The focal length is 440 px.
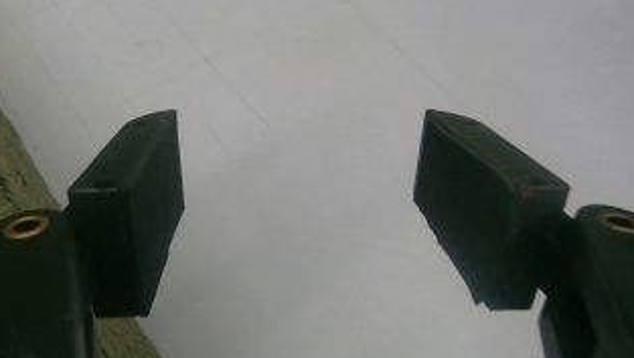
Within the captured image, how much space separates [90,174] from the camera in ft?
0.25

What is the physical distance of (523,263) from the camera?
8.3cm

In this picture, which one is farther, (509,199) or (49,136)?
(49,136)

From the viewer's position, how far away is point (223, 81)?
0.28 metres

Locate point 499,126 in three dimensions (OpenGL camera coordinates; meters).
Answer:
(0.122, 0.036, -0.308)

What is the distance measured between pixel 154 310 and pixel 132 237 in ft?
0.51

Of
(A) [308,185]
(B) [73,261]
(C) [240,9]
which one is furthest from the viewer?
(C) [240,9]

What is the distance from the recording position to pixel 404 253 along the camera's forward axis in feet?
0.83

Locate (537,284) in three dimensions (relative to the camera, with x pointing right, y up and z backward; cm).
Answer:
(4.0, -1.9, -8.5)

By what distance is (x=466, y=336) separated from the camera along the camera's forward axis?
0.782 ft

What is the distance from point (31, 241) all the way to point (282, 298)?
0.17 m

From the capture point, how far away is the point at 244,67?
29.0 cm

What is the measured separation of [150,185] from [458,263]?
0.07 m

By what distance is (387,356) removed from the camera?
226 millimetres

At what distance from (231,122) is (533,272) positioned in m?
0.21

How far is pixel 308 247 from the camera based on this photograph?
0.797ft

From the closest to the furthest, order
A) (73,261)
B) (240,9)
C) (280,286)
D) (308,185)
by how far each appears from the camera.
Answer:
(73,261)
(280,286)
(308,185)
(240,9)

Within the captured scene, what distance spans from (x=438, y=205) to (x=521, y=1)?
1.115 ft

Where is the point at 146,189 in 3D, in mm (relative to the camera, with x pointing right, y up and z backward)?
(-32, -2, -81)

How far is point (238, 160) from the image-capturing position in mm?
258

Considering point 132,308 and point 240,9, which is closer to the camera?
point 132,308

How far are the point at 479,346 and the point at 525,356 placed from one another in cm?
2.5

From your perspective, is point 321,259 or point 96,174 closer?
point 96,174
